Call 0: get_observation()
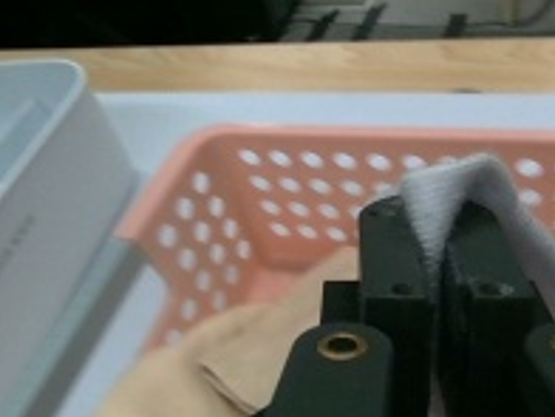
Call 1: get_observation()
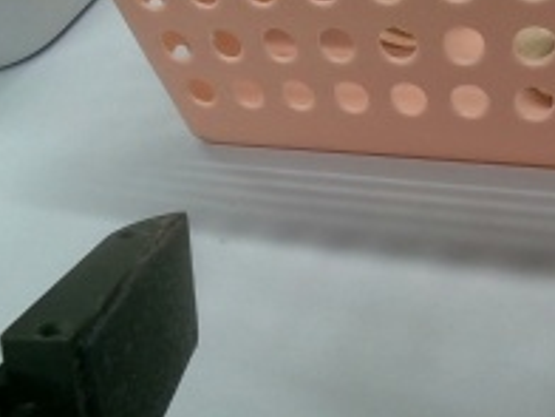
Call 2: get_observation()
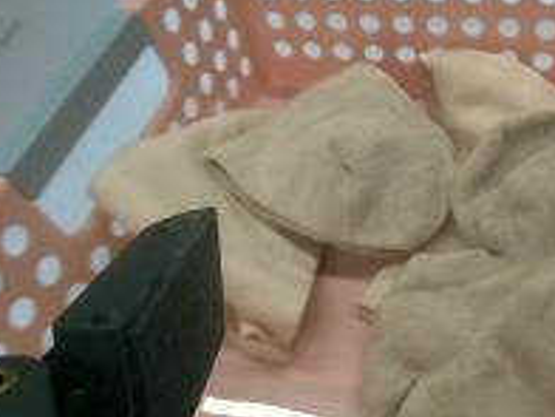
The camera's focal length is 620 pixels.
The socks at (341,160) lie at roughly 221 mm from the camera.
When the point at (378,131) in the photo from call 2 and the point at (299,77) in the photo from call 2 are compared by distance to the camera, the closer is the point at (378,131) in the photo from call 2.
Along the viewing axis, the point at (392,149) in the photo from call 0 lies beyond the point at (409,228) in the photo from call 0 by 150 mm.
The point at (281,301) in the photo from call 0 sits 267 mm from the camera.
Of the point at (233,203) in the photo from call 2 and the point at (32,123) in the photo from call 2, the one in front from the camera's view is the point at (32,123) in the photo from call 2.
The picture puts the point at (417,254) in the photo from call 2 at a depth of 208 mm.
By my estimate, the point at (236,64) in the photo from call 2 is 287 mm from the camera.
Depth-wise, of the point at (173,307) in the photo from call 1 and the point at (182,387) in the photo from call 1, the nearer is the point at (173,307) in the photo from call 1.
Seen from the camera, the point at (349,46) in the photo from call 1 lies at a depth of 147 mm.
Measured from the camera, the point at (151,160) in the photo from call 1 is 200 mm away.
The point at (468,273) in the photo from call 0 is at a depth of 78 mm.
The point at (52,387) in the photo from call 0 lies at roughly 213 mm from the camera.
